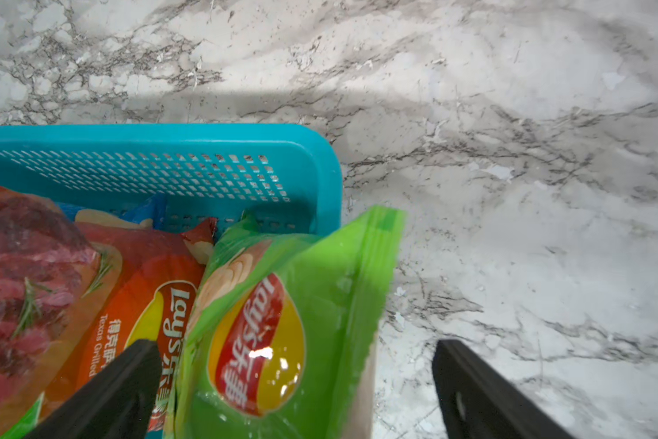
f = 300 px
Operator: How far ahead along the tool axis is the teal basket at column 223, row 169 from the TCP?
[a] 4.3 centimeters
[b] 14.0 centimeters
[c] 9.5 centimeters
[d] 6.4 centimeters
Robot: b
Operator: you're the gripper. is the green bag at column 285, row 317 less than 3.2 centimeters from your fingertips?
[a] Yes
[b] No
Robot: a
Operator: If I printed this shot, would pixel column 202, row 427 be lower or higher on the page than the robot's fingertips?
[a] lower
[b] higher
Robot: a
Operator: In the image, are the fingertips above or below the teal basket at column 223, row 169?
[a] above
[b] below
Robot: b
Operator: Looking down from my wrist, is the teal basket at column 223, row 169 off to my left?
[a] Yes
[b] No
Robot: a
